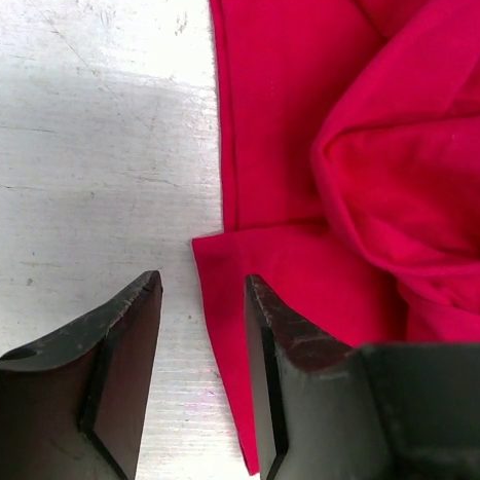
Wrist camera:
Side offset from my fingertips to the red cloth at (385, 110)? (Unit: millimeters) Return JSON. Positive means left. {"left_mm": -69}
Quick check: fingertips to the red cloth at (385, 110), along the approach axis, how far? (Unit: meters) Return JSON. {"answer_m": 0.051}
